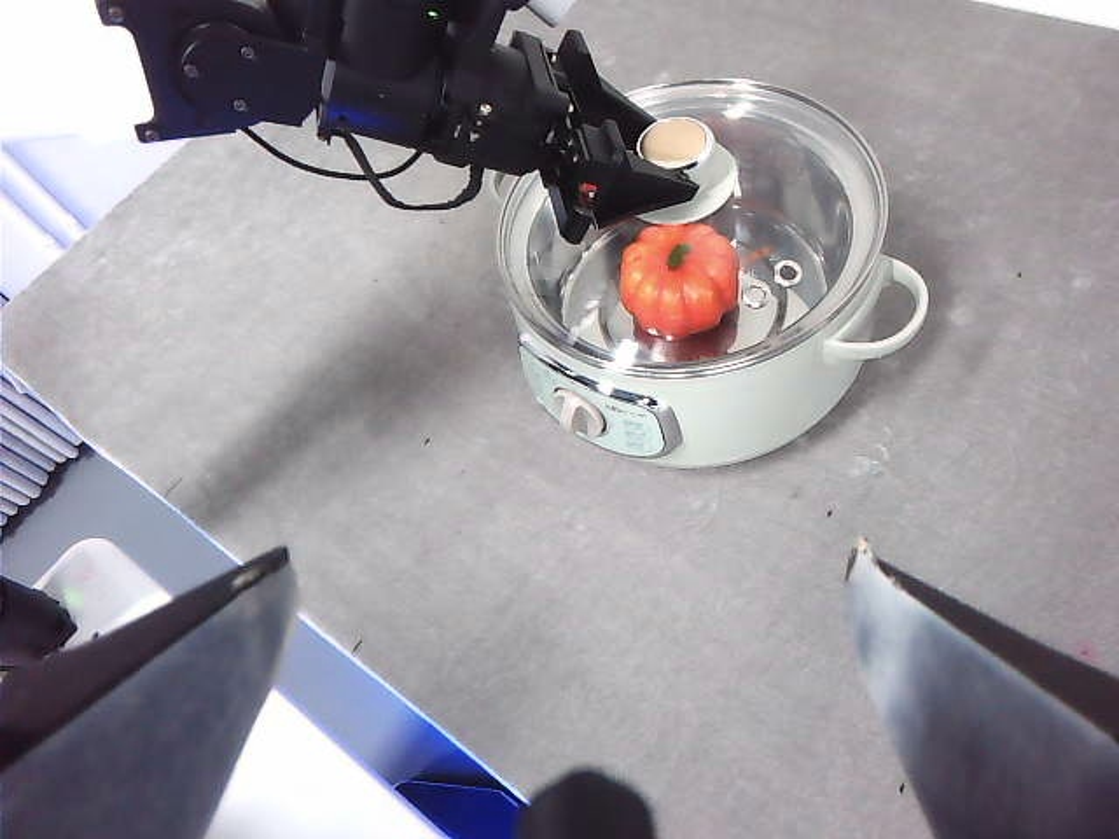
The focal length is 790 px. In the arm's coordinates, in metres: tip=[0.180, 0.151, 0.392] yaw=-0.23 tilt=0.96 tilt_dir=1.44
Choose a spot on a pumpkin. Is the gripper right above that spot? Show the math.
Pumpkin: pixel (679, 278)
Where the gripper would land: (666, 831)
Offset right in the image ≈ 0.032 m
Offset up in the image ≈ 0.298 m
Image right, in the arm's axes = (cos(yaw), sin(yaw)) = (cos(-0.23), sin(-0.23)) = (0.974, -0.228)
Image up, in the arm's axes = (-sin(yaw), cos(yaw)) = (0.228, 0.974)
Move = offset right × image right + offset up × image up = 0.032 × (0.974, -0.228) + 0.298 × (0.228, 0.974) = (0.099, 0.283) m
Goal = tip + move = (0.180, 0.151) + (0.099, 0.283) = (0.279, 0.434) m
Distance to move = √(0.099² + 0.283²) = 0.300 m
Lined up (within 0.02 m)? 0.300 ≥ 0.02, so no
